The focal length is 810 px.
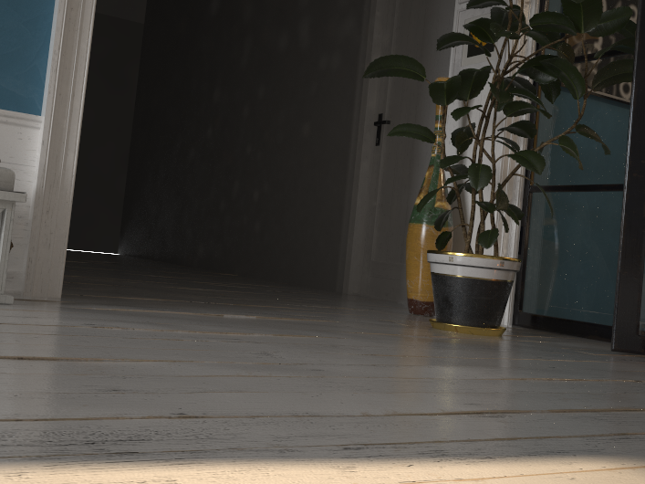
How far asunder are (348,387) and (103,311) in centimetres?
113

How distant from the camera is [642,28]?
2.82m

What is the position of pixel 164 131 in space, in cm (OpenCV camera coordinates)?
(-160, -112, 809)

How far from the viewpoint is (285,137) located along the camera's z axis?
5982 mm

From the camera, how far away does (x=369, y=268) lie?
5141mm

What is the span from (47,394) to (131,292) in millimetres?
2201

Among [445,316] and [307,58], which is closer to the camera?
[445,316]

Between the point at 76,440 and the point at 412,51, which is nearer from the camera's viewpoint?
the point at 76,440

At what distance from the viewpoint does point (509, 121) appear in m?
3.77

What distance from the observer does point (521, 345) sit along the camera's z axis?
2806mm

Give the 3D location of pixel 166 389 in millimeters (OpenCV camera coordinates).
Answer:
(-247, 232, 1278)

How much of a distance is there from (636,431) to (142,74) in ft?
26.8

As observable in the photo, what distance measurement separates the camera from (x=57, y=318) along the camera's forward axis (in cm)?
206

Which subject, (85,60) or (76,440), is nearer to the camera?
(76,440)

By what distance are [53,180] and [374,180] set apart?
2816mm

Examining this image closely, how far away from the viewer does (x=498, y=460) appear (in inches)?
41.6

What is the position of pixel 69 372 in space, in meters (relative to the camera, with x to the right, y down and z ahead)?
(-0.43, 0.22, 1.35)

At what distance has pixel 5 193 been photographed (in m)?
2.27

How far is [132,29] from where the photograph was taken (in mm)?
8924

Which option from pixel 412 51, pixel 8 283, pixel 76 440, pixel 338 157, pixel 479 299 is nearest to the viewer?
pixel 76 440

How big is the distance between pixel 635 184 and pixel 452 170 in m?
0.69

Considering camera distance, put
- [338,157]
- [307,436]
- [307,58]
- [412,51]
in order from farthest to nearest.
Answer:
[307,58]
[338,157]
[412,51]
[307,436]

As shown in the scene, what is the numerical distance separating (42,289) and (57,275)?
66mm
